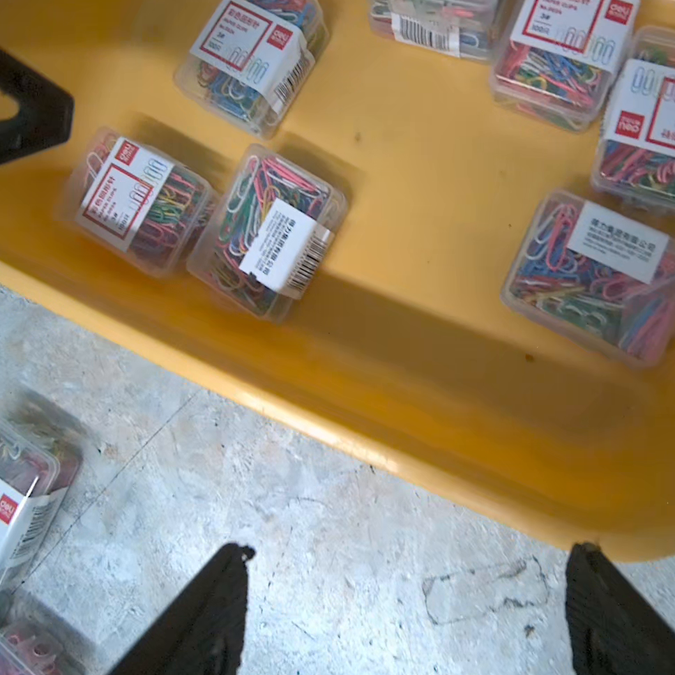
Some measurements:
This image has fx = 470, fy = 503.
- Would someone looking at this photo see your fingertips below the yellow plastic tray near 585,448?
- Yep.
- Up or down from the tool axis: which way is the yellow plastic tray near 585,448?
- Move the gripper down.
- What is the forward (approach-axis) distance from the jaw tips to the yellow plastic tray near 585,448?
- Something like 10.0 cm.
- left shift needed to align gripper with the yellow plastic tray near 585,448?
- Nope.
